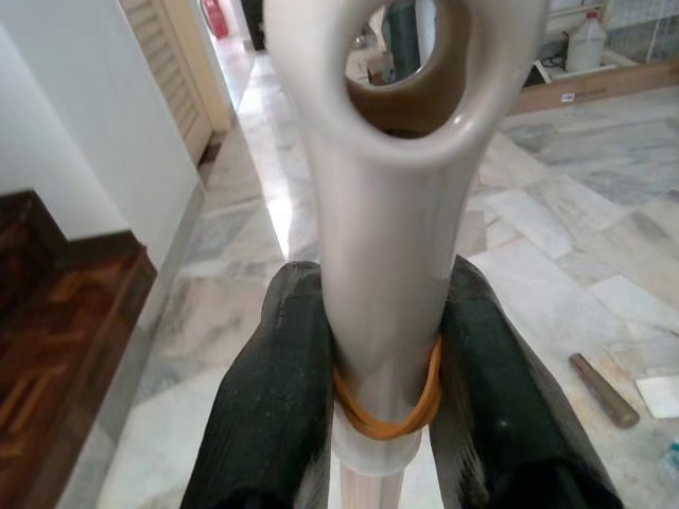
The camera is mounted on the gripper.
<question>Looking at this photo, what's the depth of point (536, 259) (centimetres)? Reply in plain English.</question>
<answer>Point (536, 259) is at a depth of 116.2 cm.</answer>
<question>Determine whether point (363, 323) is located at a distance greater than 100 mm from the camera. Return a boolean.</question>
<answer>False</answer>
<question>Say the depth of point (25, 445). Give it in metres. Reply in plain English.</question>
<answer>The camera is separated from point (25, 445) by 0.810 m.</answer>
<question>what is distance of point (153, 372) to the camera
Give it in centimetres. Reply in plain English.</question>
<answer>From where the picture was taken, point (153, 372) is about 112.4 cm away.</answer>
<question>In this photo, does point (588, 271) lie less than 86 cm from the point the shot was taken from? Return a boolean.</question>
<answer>False</answer>
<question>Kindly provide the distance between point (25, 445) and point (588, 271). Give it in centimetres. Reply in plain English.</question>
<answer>The Euclidean distance from point (25, 445) to point (588, 271) measures 128.2 cm.</answer>
